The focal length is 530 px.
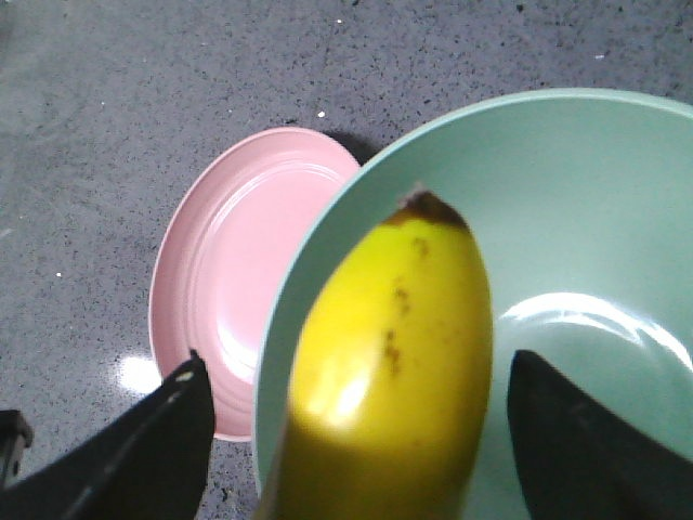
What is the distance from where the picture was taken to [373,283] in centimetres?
10.2

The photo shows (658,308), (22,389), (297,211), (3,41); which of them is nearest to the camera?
(658,308)

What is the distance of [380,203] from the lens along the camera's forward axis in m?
0.220

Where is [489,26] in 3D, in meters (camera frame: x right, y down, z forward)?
(0.081, -0.129, 0.311)

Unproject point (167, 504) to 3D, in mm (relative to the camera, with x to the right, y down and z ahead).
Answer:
(-29, 41, 86)

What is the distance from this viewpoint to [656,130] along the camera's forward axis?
158 mm

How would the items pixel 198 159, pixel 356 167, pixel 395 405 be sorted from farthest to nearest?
1. pixel 198 159
2. pixel 356 167
3. pixel 395 405

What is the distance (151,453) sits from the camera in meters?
0.081

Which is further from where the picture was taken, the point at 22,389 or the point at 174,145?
the point at 22,389

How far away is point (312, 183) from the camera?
1.154ft

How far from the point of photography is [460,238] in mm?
108

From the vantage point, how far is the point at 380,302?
0.100 meters

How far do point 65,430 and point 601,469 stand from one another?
490mm

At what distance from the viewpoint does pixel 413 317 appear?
9.8 centimetres

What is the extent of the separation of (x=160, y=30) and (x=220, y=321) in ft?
1.113

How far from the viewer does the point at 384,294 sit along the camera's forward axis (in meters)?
0.100

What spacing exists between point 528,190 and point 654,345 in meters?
0.079

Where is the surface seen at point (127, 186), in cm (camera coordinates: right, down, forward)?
(-21.1, -5.8, 50.4)

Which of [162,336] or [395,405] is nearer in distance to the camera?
[395,405]

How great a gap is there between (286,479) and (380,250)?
0.155 feet

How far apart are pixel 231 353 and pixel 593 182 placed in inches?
10.11

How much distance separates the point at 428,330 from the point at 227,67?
1.366 feet

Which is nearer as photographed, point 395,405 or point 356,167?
point 395,405
